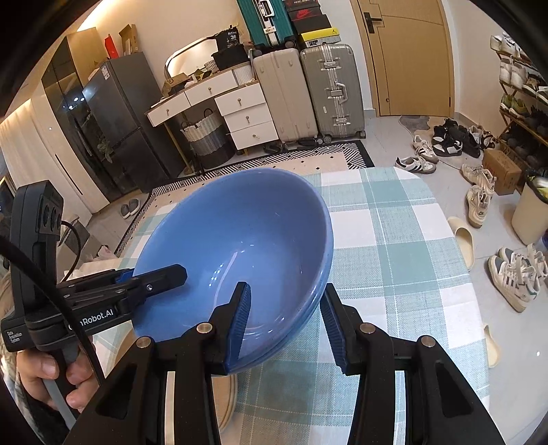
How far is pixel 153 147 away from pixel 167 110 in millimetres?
434

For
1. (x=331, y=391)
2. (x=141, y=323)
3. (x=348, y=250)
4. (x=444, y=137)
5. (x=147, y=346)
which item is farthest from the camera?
(x=444, y=137)

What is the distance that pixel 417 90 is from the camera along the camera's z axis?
144.3 centimetres

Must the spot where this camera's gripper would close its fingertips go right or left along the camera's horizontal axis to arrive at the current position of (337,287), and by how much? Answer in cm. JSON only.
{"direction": "right", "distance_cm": 7.2}

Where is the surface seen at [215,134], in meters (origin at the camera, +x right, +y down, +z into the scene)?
(-0.612, -0.933, 1.662)

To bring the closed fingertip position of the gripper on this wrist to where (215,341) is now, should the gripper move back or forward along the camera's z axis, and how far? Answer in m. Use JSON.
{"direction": "back", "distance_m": 0.057}

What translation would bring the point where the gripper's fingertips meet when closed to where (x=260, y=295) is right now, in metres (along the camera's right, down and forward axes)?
(-0.020, 0.011, 0.039)

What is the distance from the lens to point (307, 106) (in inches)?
54.24

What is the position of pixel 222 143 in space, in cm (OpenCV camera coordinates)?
(-56.9, -87.4, 176.2)

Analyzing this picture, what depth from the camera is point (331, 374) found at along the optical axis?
7.88 inches

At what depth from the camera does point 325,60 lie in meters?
1.058

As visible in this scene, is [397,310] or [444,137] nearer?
[397,310]

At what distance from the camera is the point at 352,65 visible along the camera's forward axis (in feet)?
3.482

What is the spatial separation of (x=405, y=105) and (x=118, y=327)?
2.622 metres

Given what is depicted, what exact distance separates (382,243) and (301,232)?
0.191 metres

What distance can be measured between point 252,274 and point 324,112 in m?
1.595

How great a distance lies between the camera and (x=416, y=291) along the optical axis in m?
0.232

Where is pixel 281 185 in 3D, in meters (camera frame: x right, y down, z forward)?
(-0.002, -0.043, 0.173)

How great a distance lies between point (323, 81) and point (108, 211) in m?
3.056

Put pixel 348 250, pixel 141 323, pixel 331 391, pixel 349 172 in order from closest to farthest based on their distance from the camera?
1. pixel 141 323
2. pixel 331 391
3. pixel 348 250
4. pixel 349 172

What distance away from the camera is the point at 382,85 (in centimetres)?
150.9

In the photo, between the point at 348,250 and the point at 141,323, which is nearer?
the point at 141,323

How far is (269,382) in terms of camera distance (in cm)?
21.0

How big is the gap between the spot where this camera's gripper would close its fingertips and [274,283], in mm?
42

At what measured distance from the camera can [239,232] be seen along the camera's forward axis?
20.1cm

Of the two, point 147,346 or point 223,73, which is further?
point 223,73

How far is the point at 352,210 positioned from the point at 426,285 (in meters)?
0.183
